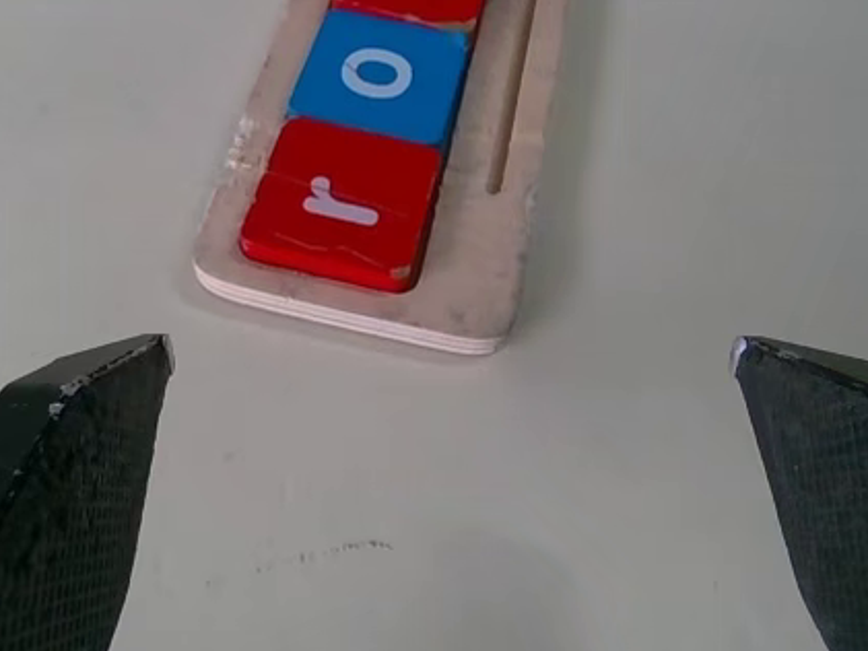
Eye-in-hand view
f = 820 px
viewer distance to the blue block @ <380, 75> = 0.159 m
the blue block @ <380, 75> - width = 0.030 m
